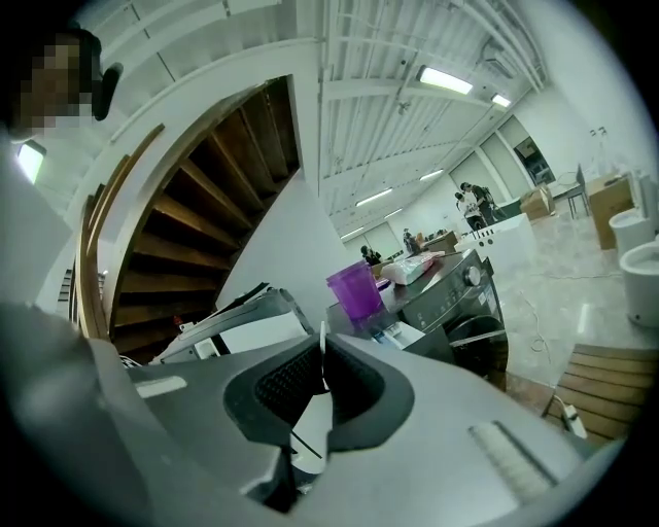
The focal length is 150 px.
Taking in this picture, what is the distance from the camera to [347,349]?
0.077m

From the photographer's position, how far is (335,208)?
4048mm

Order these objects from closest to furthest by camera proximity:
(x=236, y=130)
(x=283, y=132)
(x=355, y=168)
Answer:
(x=236, y=130) → (x=283, y=132) → (x=355, y=168)

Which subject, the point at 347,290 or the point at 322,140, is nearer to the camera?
the point at 347,290

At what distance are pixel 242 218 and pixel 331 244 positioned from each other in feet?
3.474

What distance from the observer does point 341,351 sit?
8.0 cm

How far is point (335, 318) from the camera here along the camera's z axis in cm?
61.2

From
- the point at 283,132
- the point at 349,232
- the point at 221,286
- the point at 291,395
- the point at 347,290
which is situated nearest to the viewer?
the point at 291,395

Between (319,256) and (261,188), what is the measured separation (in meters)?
1.058

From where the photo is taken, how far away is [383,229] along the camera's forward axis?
16.922 ft

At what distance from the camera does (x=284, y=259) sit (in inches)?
70.82

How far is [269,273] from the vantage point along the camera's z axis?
68.94 inches

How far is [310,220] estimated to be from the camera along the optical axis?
192.1 centimetres

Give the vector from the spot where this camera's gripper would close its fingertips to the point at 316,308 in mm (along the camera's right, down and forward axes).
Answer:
(-121, 533, 1654)

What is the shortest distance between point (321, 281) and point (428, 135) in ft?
12.052

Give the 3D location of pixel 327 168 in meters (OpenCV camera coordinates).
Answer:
(0.006, -1.517, 2.416)

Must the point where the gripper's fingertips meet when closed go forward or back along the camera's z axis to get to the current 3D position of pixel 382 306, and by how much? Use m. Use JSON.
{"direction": "forward", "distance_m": 0.370}

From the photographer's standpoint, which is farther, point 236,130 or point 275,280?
point 275,280

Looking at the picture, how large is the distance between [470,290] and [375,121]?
2491mm

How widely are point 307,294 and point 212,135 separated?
1.685 meters

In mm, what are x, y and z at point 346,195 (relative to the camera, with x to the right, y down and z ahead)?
(461, -1542, 3636)

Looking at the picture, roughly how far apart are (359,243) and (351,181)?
7.222 ft

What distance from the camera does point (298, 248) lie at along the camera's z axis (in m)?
1.842

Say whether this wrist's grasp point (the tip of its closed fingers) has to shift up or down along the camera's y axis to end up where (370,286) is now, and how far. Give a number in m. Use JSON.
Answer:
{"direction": "down", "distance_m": 0.041}

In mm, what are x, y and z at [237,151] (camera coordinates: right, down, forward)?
(-738, -871, 1023)

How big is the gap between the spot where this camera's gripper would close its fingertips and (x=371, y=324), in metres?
0.341

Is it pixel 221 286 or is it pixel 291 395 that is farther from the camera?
pixel 221 286
